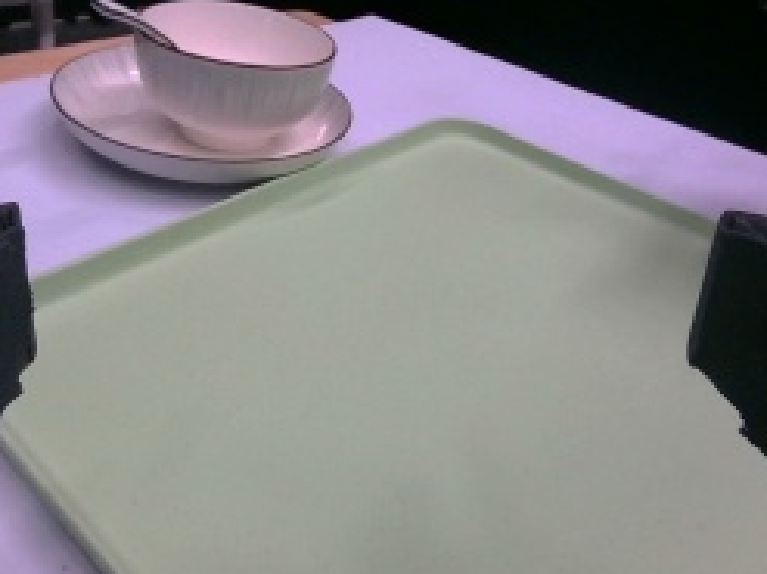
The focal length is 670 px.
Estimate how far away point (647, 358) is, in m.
0.30
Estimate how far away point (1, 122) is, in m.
0.40
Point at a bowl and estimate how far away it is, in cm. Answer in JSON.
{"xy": [237, 82], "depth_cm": 34.3}
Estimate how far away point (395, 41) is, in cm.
68.0
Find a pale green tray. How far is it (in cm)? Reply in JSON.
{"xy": [364, 386], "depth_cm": 25.6}
